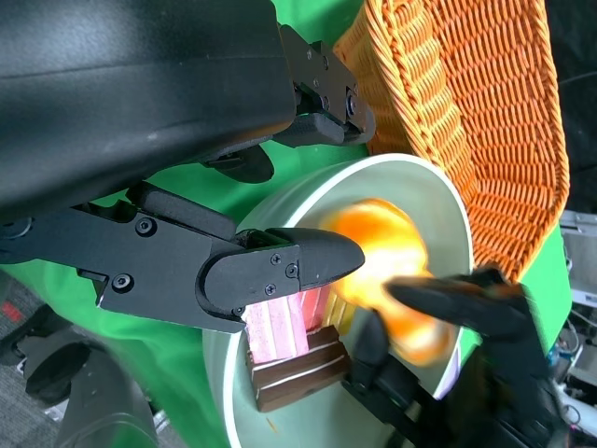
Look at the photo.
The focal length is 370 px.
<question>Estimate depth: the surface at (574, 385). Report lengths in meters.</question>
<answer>2.572</answer>
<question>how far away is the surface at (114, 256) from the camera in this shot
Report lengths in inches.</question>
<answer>3.2</answer>
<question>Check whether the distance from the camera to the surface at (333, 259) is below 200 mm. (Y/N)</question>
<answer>Y</answer>
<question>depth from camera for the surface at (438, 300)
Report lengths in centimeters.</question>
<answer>19.1</answer>
